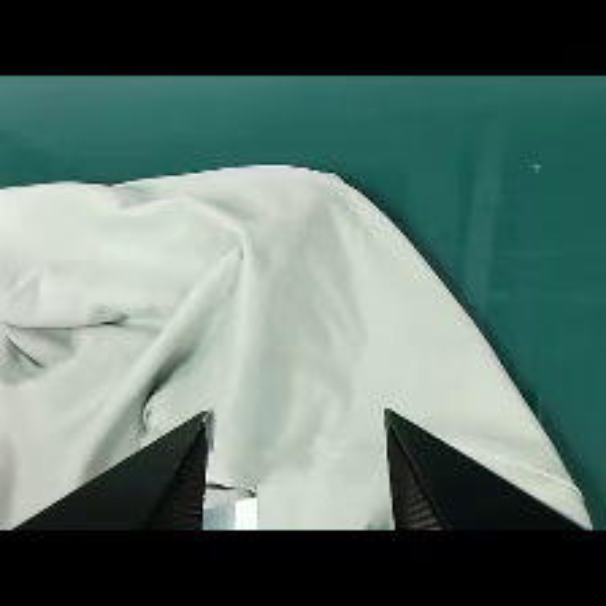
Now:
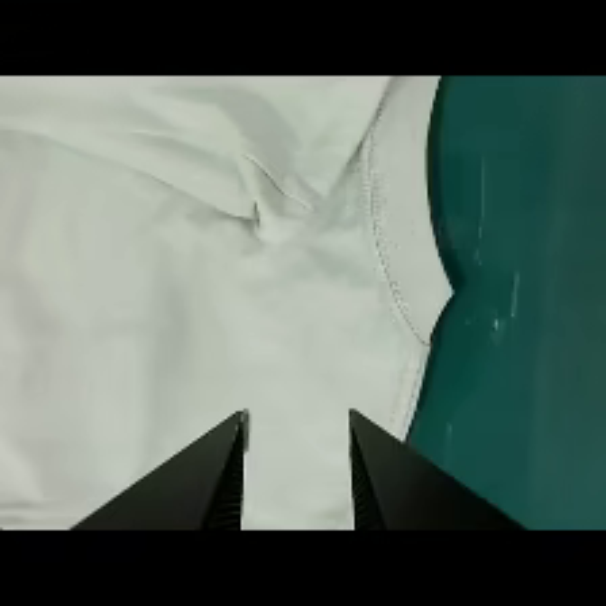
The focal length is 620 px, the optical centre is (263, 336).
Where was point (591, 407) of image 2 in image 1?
out of view
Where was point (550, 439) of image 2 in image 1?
out of view
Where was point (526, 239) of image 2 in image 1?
out of view
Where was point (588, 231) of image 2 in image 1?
out of view
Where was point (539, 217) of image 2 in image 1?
out of view
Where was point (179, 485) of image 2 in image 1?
on the gripper
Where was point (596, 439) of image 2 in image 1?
out of view
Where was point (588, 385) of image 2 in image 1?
out of view
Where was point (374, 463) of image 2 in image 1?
on the gripper
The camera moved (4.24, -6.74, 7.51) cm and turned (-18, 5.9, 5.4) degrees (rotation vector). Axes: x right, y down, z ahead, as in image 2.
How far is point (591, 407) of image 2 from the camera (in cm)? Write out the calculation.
Same point in image 1: out of view, so can't triangulate
Estimated depth ~ 32.1 cm
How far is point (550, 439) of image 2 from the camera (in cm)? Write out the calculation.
Same point in image 1: out of view, so can't triangulate
Estimated depth ~ 33.0 cm
